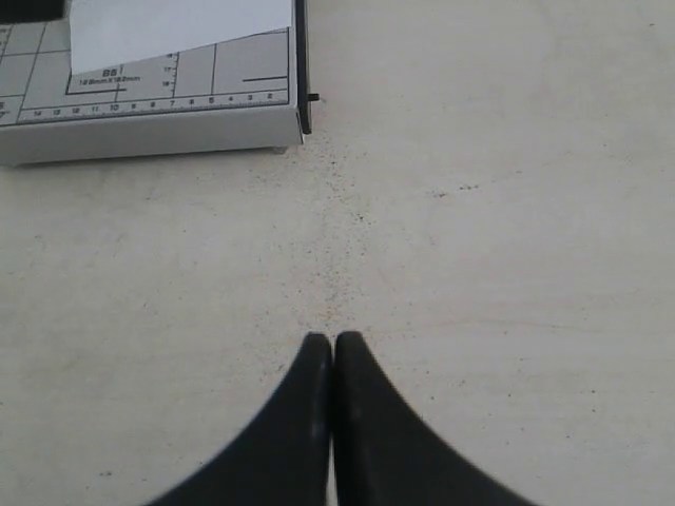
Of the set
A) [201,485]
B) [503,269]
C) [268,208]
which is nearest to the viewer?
[201,485]

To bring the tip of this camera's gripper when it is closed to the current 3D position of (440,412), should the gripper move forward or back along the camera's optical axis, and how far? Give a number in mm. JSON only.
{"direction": "forward", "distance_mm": 108}

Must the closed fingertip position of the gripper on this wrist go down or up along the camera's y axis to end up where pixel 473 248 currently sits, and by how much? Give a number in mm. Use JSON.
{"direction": "up", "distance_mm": 23}

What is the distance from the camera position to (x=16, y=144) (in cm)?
28.1

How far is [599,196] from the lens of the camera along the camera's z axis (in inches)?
10.59

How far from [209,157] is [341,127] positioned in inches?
3.07

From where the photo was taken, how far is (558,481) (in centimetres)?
21.3

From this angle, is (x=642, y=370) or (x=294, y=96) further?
(x=294, y=96)

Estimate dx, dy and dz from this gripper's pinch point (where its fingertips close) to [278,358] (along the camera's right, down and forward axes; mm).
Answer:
(-26, 28, 124)

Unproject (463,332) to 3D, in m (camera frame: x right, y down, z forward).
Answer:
(0.060, 0.047, 0.243)

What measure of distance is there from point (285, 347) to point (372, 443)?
17.7cm

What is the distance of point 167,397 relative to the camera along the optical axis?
240 millimetres

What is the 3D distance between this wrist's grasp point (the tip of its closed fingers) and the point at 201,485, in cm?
6.0

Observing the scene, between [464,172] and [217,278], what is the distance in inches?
5.61

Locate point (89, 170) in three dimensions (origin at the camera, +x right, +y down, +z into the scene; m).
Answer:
(-0.142, -0.035, 0.301)

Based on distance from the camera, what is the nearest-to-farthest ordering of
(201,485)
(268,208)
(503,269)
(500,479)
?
(201,485) < (500,479) < (503,269) < (268,208)

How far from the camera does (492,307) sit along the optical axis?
0.811 ft

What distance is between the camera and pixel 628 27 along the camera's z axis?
12.54 inches

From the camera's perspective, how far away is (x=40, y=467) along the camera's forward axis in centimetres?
23.1

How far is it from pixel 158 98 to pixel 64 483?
185 mm

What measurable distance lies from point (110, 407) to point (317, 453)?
0.668 feet

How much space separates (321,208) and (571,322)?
0.439ft

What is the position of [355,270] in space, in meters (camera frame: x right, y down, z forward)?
(0.010, 0.020, 0.261)

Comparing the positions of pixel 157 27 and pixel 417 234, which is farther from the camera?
pixel 157 27

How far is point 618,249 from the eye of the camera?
256 millimetres

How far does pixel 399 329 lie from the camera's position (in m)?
0.25
